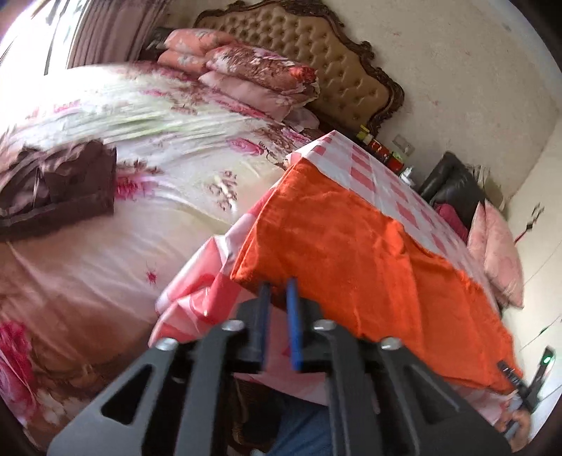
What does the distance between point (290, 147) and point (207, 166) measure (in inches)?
18.85

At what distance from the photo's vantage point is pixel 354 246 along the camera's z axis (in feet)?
0.621

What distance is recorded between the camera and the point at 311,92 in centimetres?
120.0

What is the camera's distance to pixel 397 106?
120.8 cm

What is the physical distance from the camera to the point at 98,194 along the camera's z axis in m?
0.276

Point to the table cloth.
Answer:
(369,168)

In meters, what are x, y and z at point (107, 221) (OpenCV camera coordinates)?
(-0.298, -0.016, 0.286)

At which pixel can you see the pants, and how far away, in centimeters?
[351, 246], 18.8 centimeters

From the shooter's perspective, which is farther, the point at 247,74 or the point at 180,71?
the point at 180,71

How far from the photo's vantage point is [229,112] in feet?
2.914

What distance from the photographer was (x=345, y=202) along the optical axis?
24.0 cm

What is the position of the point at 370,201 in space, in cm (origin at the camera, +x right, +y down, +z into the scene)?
(13.8, -4.6, 31.3)

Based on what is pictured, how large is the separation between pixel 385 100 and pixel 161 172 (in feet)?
4.953

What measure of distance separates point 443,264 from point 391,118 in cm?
150.0

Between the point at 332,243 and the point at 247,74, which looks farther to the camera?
the point at 247,74

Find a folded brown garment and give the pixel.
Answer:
[60, 186]

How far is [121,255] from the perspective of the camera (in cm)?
27.3

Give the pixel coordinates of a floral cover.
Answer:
(141, 158)

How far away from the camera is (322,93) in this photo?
1.367 meters

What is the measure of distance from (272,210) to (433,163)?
1.752 metres

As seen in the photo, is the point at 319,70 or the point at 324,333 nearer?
the point at 324,333
